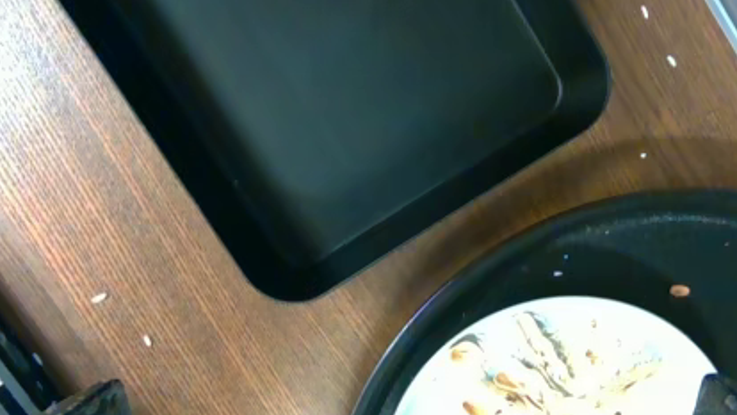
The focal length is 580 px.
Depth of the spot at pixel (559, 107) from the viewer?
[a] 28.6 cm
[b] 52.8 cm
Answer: a
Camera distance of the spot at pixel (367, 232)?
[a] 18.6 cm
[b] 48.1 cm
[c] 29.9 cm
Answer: c
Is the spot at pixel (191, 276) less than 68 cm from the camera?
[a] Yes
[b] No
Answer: a
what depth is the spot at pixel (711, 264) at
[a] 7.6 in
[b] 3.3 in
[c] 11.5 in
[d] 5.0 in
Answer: c
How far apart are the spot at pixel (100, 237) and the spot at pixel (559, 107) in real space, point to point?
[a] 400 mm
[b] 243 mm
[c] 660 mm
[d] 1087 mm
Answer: b
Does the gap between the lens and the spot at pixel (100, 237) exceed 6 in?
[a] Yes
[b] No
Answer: a
